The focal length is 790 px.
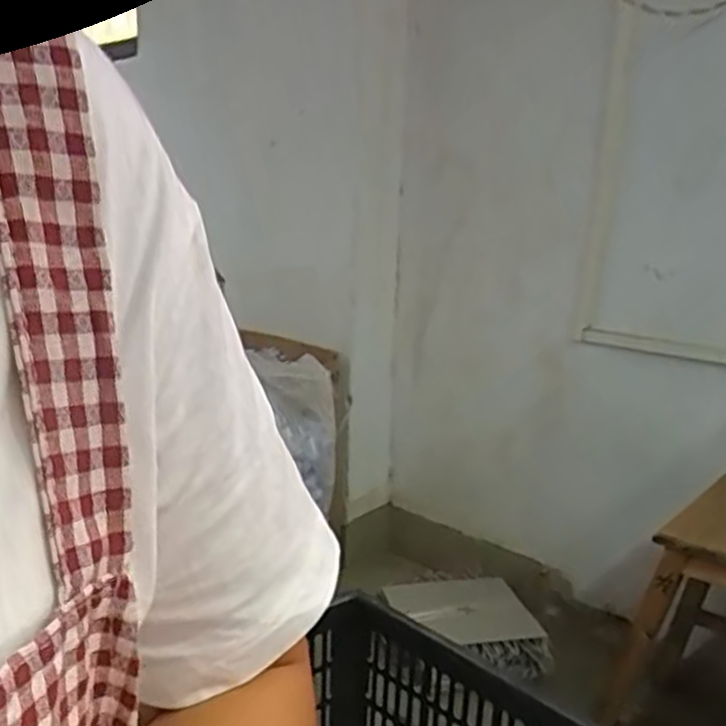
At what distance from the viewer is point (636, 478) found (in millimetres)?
1559

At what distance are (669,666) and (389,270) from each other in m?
1.066

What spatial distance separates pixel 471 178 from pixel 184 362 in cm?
159.7

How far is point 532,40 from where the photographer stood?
1602 millimetres

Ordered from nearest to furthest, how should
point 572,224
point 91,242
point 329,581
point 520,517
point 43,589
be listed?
point 43,589 → point 91,242 → point 329,581 → point 572,224 → point 520,517

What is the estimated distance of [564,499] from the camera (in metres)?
1.738

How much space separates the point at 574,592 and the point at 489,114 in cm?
103.9

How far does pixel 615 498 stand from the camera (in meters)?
1.615

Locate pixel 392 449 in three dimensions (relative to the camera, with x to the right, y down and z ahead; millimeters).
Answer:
(76, 226, 2055)

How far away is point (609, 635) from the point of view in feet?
5.456

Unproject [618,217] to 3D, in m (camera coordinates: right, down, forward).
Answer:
(0.492, -0.278, 1.575)

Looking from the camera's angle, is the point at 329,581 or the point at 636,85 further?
the point at 636,85

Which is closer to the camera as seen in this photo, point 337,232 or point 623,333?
point 623,333

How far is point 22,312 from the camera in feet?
0.683

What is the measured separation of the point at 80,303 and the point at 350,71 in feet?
5.788

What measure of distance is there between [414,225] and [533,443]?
0.585 meters

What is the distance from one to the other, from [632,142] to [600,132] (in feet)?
0.212

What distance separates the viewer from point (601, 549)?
165.4 cm

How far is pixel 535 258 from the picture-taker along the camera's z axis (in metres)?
1.726

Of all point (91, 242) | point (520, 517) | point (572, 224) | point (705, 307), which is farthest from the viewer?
point (520, 517)

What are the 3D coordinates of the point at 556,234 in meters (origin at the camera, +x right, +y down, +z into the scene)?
(0.397, -0.261, 1.672)

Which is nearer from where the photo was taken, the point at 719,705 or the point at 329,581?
the point at 329,581

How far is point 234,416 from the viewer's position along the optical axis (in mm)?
302
